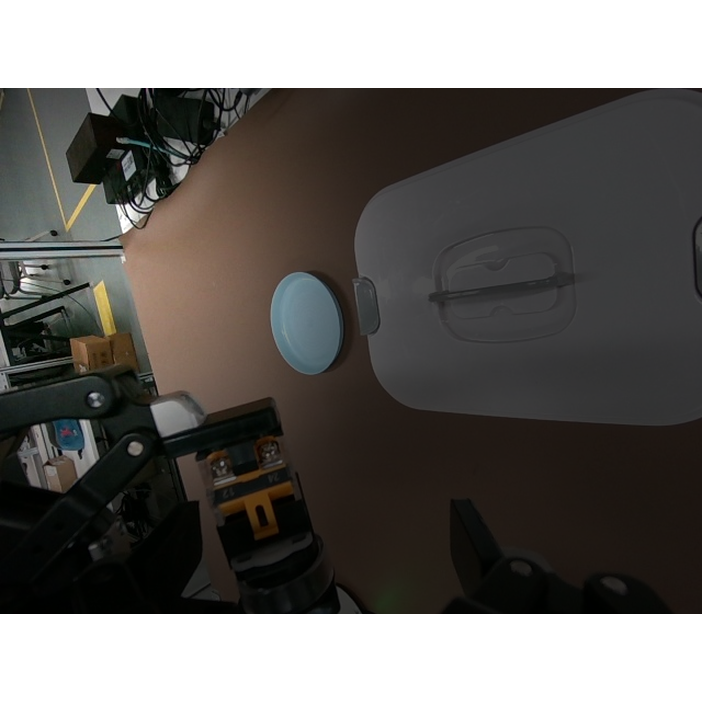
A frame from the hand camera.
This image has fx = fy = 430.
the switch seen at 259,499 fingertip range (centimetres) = 5.9
